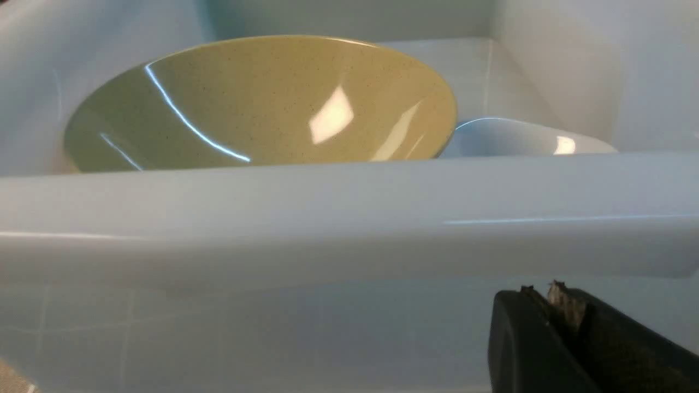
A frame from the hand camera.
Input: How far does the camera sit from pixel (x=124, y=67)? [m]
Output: 0.361
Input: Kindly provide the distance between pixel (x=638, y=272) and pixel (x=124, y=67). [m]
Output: 0.353
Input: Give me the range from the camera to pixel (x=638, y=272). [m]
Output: 0.130
